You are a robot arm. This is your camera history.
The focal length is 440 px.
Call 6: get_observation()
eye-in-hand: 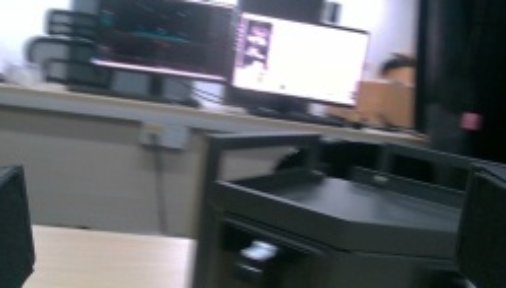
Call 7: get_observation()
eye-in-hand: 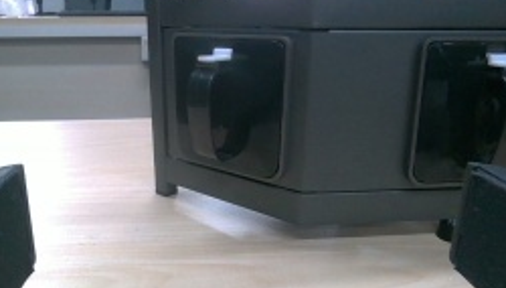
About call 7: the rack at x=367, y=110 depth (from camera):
19 cm
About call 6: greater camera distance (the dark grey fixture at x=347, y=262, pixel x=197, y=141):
pixel x=197, y=141
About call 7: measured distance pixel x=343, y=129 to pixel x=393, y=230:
7 cm
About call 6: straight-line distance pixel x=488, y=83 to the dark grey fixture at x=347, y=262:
158 cm
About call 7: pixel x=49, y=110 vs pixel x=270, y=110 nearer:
pixel x=270, y=110
